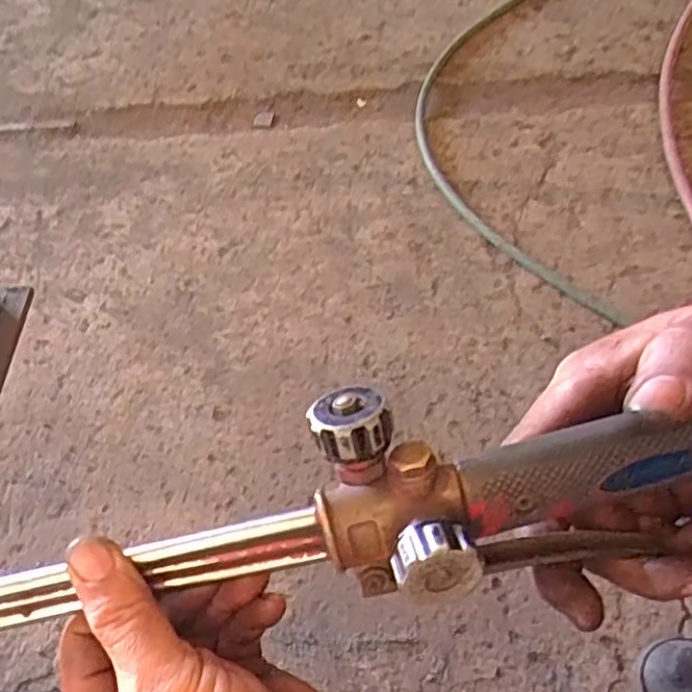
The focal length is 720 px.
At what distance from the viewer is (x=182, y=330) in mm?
1020

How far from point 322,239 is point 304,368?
236mm

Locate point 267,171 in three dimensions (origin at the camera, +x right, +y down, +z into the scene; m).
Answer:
(-0.127, -0.259, 1.206)

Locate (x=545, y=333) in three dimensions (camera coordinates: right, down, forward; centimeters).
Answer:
(25.0, -0.6, 95.5)

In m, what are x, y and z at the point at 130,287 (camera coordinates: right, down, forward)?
(-0.318, -0.076, 1.080)

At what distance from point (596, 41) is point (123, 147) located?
0.765 meters

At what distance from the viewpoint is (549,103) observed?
3.887ft

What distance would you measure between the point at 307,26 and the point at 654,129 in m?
0.642

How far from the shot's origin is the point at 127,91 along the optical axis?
4.483 feet

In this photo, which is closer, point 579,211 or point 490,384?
point 490,384

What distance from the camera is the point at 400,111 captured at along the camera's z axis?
1.261m

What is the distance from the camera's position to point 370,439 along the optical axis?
234mm

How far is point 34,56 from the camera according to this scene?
146.8cm

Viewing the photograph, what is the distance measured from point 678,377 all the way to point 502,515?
70 millimetres

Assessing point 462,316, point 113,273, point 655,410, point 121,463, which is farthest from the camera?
point 113,273

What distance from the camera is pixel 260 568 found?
0.837 ft

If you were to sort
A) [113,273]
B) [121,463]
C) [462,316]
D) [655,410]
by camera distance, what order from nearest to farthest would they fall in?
1. [655,410]
2. [121,463]
3. [462,316]
4. [113,273]

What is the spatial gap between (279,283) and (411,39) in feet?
1.820

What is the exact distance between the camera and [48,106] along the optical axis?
1364 millimetres

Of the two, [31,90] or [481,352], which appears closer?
[481,352]

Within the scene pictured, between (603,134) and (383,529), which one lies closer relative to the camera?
(383,529)

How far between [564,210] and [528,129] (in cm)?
16.5

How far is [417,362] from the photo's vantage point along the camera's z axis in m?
0.946
